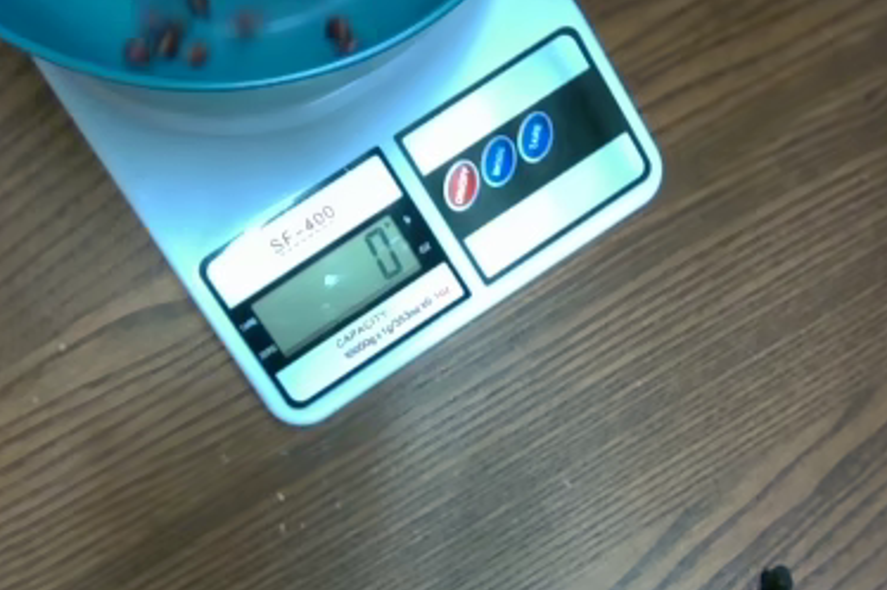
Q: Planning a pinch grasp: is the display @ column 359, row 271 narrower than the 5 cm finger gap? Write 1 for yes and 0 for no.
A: 1
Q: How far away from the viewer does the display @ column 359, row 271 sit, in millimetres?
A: around 245 mm
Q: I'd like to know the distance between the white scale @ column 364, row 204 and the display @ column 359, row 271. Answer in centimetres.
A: around 2.1 cm
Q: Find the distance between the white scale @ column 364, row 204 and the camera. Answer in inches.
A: around 9.5 in
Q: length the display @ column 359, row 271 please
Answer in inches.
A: around 2.1 in
